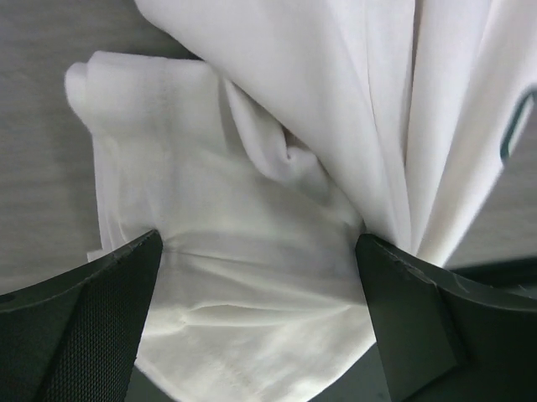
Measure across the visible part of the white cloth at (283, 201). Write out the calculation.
Physical size ≈ 17.6 cm
Endpoints: (97, 201), (483, 201)
Size in the image = 483 - 97 = 386 px
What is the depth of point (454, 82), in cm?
13.3
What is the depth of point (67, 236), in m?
0.152
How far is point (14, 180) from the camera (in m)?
0.142
